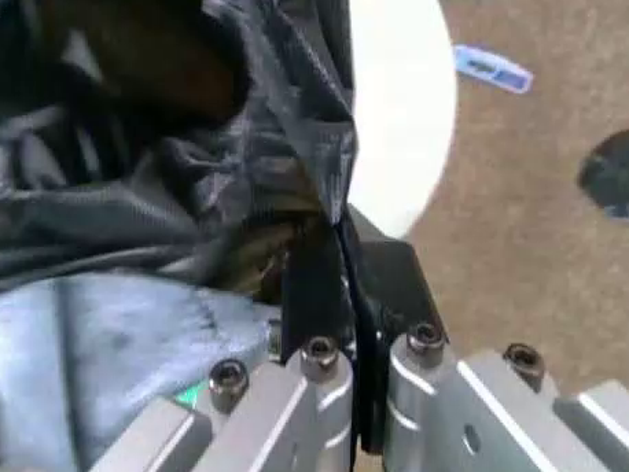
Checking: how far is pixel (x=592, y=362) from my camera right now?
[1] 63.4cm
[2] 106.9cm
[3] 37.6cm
3
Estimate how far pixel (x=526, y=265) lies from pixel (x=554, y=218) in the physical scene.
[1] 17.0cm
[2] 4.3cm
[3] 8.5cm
2
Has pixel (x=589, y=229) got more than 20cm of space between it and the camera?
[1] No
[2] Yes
2
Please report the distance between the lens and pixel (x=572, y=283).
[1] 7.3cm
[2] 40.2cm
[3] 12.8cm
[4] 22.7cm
2
